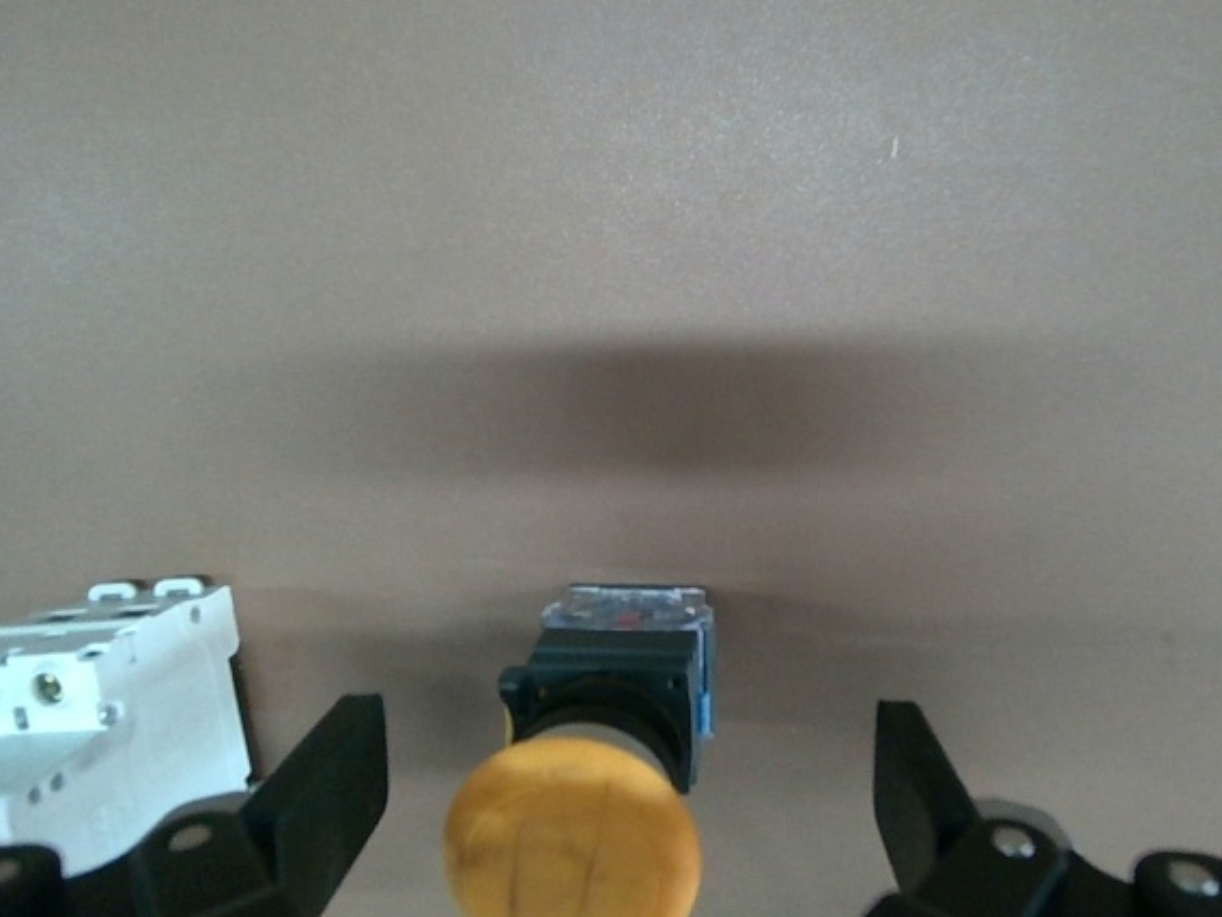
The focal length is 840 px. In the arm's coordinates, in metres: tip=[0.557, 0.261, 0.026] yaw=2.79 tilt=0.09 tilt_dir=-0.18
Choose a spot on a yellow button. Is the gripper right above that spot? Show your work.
Yellow button: pixel (571, 836)
Where the gripper would land: (639, 722)
Error right in the picture: about -0.004 m
Error up in the picture: about 0.006 m, after correcting for the viewing angle (in raw pixels, the point is below the landing spot)
Picture right, in the arm's axes = (cos(yaw), sin(yaw)) = (cos(2.79), sin(2.79)) = (-0.939, 0.344)
Picture up, in the arm's axes = (-sin(yaw), cos(yaw)) = (-0.344, -0.939)
Move = error right * picture right + error up * picture up = -0.004 * (-0.939, 0.344) + 0.006 * (-0.344, -0.939) = (0.002, -0.007) m
New position = tip + move = (0.557, 0.261) + (0.002, -0.007) = (0.559, 0.254) m
Length of the move = sqrt(0.002^2 + (-0.007)^2) = 0.007 m
Lined up (within 0.02 m)? 0.007 < 0.02, so yes
